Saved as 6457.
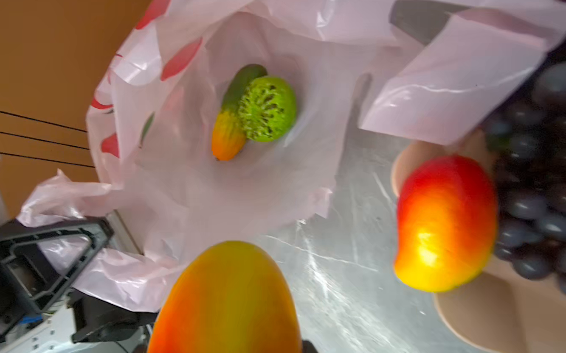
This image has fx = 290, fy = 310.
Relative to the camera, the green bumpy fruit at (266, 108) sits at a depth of 31.7cm.
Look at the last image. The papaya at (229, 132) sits 37.2cm from the camera.
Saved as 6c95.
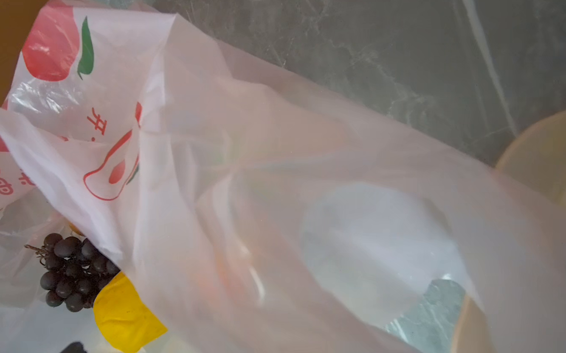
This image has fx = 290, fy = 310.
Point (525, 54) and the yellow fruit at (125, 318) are 33.4cm apart.
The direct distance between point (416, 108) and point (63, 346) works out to 37.6cm.
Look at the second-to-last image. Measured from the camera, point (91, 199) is 19.6cm away.
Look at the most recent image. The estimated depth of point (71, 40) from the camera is 16.4cm.
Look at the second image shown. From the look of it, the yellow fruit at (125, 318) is 22.0cm from the camera.
